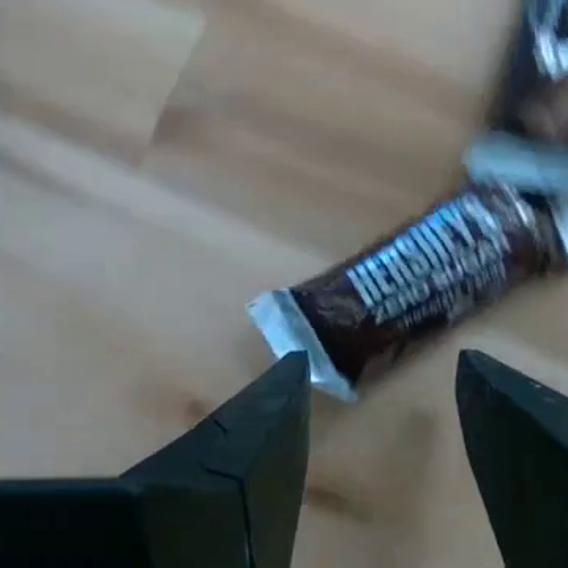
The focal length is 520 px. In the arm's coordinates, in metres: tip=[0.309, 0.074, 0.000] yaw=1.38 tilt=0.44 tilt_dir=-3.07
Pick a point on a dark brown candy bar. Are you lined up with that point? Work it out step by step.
Dark brown candy bar: at (436, 284)
Where the gripper would land: (394, 369)
Error right in the picture ≈ 0.009 m
Error up in the picture ≈ 0.019 m
Picture right, in the arm's axes = (cos(yaw), sin(yaw)) = (cos(1.38), sin(1.38)) = (0.190, 0.982)
Picture up, in the arm's axes = (-sin(yaw), cos(yaw)) = (-0.982, 0.190)
Move = error right × picture right + error up × picture up = 0.009 × (0.190, 0.982) + 0.019 × (-0.982, 0.190) = (-0.017, 0.012) m
Goal = tip + move = (0.309, 0.074) + (-0.017, 0.012) = (0.292, 0.086) m
Length of the move = √((-0.017)² + 0.012²) = 0.021 m
Lined up (within 0.02 m)? 0.021 ≥ 0.02, so no
